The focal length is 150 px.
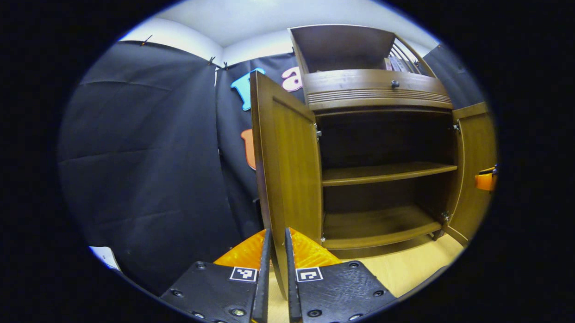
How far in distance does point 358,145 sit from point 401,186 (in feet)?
1.145

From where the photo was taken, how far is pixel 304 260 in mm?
82

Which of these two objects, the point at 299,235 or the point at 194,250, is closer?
the point at 299,235

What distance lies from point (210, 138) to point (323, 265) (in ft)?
2.741

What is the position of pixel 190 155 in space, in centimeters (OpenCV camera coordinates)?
(-47.6, -3.5, 61.7)

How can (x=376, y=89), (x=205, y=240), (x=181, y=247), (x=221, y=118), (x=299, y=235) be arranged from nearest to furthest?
(x=299, y=235) < (x=376, y=89) < (x=181, y=247) < (x=205, y=240) < (x=221, y=118)

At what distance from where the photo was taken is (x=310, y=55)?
2.168 ft

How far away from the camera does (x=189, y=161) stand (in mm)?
610

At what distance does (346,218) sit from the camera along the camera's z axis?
0.683m

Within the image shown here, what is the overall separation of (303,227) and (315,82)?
420 mm

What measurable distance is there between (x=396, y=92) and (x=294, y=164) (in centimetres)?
39.5

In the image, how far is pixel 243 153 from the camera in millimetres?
854

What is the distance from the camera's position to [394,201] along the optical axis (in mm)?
620

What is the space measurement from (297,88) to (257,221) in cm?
100.5

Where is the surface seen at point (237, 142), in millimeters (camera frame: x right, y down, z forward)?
(-298, -131, 843)

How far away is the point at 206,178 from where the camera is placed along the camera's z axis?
0.685 meters

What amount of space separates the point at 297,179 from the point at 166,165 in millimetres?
612

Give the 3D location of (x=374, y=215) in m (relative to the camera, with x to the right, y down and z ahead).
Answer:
(0.442, 0.308, 0.623)

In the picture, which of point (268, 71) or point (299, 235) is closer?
point (299, 235)

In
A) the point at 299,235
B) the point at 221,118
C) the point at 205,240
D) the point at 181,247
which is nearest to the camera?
the point at 299,235

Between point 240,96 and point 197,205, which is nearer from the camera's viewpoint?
point 197,205

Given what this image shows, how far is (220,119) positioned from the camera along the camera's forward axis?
81.6cm

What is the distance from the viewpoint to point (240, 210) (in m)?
0.867
